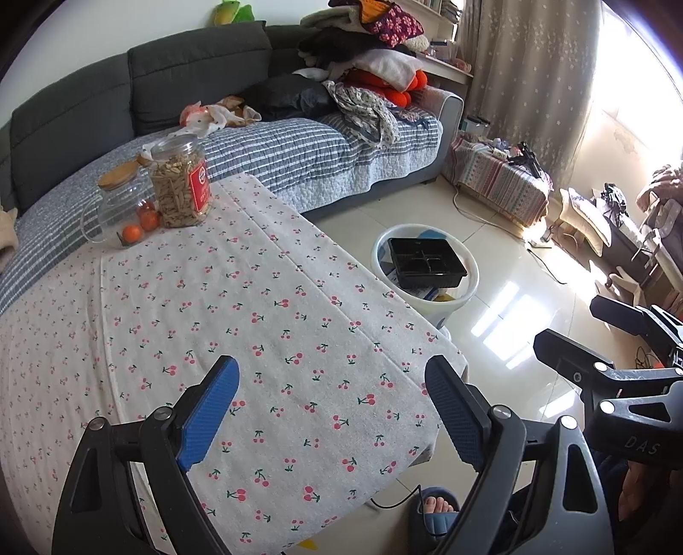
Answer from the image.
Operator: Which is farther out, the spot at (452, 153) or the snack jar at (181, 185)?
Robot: spot at (452, 153)
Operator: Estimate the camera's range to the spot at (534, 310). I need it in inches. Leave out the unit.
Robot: 31.0
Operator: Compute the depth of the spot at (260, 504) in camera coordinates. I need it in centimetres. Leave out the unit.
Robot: 16.4
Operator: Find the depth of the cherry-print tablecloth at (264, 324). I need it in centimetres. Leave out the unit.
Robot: 29.1
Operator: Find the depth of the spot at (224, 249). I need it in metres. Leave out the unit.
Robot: 0.366
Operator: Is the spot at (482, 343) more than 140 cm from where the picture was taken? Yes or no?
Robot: No
